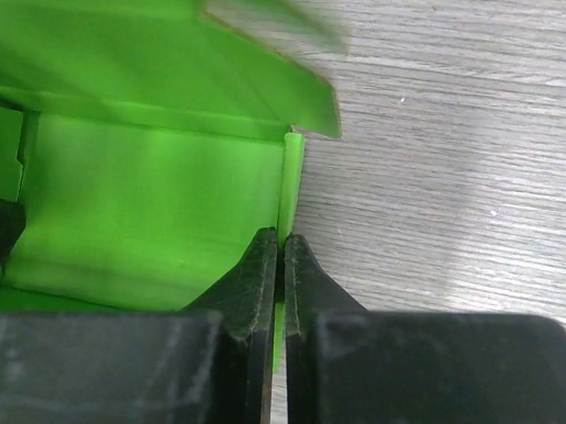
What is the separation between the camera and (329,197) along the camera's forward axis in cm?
16.3

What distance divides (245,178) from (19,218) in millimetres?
87

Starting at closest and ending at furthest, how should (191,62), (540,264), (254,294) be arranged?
(254,294), (191,62), (540,264)

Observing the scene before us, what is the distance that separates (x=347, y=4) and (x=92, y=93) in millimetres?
98

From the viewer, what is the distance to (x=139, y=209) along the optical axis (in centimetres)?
16.1

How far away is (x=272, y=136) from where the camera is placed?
6.05 inches

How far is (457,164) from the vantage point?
0.156 metres

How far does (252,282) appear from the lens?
98mm

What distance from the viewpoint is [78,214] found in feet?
0.539

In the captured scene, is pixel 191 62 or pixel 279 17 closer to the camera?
pixel 191 62

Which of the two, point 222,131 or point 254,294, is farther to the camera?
point 222,131

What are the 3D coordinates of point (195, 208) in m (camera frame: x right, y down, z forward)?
(-0.032, -0.002, 0.159)

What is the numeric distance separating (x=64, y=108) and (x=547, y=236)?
0.594 ft

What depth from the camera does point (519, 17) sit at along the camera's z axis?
0.151 meters

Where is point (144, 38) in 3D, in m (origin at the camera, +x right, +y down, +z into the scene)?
(-0.035, -0.044, 0.107)

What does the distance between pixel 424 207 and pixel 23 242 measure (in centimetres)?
15.4

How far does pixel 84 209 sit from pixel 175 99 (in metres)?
0.058

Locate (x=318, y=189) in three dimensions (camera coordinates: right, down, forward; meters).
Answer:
(0.013, -0.009, 0.164)

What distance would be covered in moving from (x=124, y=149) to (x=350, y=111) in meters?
0.086

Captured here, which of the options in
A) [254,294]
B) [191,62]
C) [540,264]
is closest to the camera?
[254,294]

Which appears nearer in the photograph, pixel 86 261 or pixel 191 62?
pixel 191 62

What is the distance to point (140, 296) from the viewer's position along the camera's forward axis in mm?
164

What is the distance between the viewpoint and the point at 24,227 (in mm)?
167
